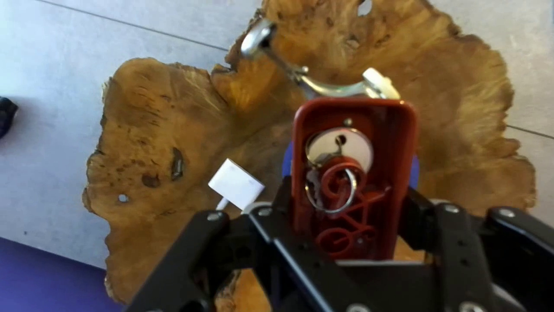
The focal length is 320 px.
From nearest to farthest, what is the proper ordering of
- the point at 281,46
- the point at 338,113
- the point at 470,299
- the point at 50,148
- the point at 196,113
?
1. the point at 470,299
2. the point at 338,113
3. the point at 281,46
4. the point at 196,113
5. the point at 50,148

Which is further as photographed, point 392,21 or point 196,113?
point 196,113

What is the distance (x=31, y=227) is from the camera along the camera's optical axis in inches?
12.29

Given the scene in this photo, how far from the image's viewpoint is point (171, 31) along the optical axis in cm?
26.7

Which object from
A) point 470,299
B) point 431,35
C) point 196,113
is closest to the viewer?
point 470,299

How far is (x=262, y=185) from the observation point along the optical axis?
258mm

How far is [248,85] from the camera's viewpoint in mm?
228

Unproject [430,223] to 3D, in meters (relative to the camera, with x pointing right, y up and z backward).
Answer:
(0.060, -0.026, -0.126)

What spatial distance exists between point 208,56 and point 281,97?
75 mm

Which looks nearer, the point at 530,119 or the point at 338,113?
the point at 338,113

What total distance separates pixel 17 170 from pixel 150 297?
310mm

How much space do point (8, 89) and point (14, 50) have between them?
0.04 meters

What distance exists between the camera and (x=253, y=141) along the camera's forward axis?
0.849 feet

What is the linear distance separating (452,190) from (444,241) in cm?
15.9

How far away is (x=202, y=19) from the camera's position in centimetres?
26.3

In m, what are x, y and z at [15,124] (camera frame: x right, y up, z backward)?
(-0.245, 0.031, -0.295)

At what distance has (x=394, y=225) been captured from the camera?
0.491 ft

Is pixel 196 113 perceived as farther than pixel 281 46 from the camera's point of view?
Yes

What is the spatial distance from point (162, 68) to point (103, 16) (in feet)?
0.33

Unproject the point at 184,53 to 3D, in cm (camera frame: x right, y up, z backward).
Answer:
(-8.0, 8.8, -26.9)

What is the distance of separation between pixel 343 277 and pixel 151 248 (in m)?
0.22

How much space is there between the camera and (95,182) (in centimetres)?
23.9

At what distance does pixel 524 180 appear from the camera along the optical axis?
0.20 metres
